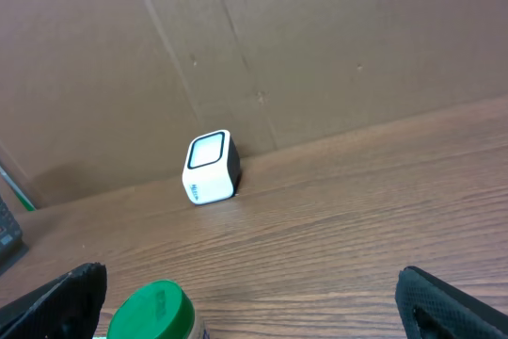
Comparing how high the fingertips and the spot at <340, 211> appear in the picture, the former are lower.
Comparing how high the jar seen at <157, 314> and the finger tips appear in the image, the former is lower.
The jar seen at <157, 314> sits 17.9 centimeters from the gripper's fingertips.
